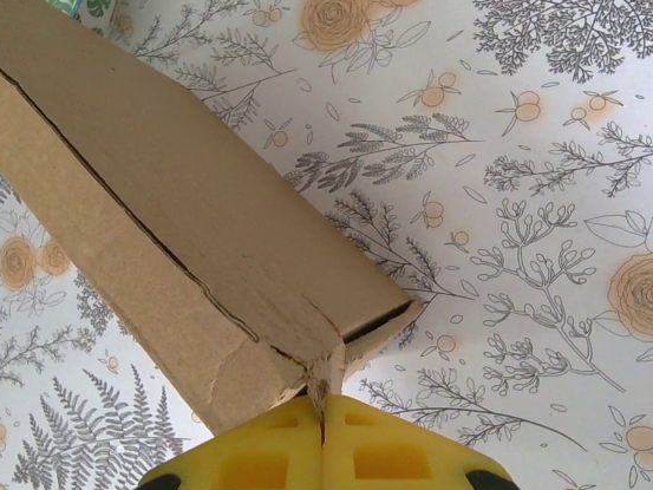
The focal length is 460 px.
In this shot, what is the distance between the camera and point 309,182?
26.6 cm

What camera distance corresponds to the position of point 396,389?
0.809ft

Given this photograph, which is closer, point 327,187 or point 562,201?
point 562,201

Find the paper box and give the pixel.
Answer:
[172,224]

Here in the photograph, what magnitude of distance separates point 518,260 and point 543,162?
4.9 centimetres

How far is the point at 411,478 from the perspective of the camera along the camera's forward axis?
0.072 meters

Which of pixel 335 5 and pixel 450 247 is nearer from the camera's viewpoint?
pixel 450 247

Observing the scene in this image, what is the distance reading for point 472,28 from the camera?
24.0 cm

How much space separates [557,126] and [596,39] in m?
0.044

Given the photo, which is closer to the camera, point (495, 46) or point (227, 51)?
point (495, 46)

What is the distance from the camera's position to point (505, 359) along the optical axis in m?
0.230

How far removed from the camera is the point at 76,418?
31.8 cm

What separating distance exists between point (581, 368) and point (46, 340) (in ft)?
1.128

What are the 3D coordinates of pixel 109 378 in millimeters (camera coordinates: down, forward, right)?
(91, 310, -149)

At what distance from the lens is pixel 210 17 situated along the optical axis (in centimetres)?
29.2

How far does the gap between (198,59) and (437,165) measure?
168 mm

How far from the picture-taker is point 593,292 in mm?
218

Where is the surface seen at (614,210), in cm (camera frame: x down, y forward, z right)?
(-1.6, 21.6, 13.5)
